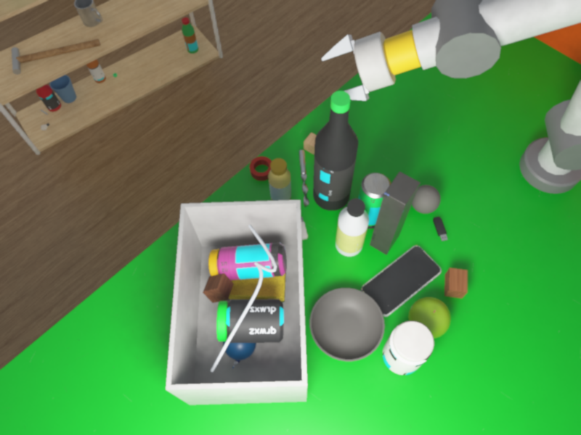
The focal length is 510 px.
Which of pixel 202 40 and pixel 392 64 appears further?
pixel 202 40

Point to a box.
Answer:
[393, 212]

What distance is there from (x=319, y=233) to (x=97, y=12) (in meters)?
1.402

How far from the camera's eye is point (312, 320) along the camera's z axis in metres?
0.911

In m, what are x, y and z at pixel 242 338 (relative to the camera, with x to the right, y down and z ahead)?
(-0.077, 0.194, 0.816)

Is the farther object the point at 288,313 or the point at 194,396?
the point at 288,313

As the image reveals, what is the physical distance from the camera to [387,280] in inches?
37.86

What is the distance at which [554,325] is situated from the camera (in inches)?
36.40

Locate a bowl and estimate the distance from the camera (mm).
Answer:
(346, 324), 930 mm

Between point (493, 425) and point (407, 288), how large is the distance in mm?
265

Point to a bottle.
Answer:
(351,228)

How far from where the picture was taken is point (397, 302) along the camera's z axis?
942mm

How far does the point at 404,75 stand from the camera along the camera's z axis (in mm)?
1197

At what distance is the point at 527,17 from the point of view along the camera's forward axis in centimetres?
70.7

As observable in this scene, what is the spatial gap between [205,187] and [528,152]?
1227 mm

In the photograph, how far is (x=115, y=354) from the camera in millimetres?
919

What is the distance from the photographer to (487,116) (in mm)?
1139

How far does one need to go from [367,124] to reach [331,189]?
249 mm

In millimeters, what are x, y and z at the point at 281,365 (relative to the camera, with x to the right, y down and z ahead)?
(-16, 261, 901)

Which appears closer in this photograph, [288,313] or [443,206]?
[288,313]
